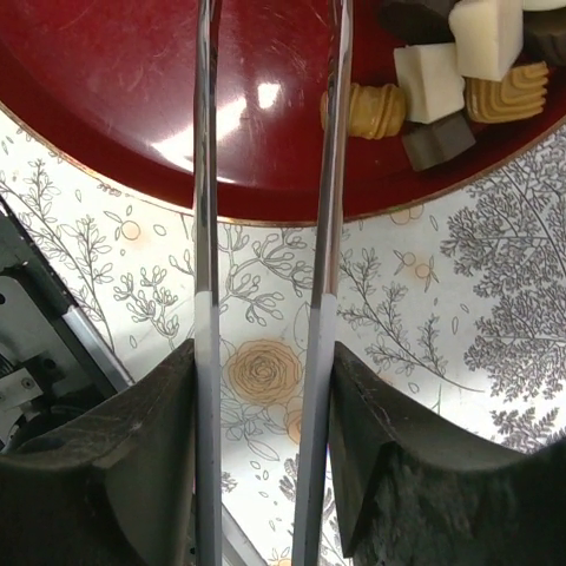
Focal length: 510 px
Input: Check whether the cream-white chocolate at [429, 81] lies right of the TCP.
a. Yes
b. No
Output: a
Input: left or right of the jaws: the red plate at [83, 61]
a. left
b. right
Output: a
